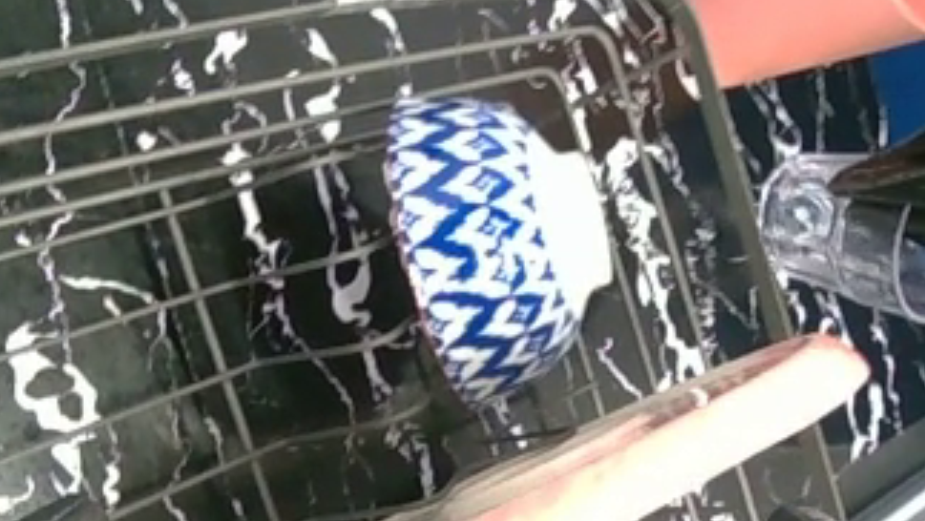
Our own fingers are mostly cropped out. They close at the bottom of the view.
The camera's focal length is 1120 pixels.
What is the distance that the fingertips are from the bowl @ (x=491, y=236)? Approximately 21.7 centimetres.
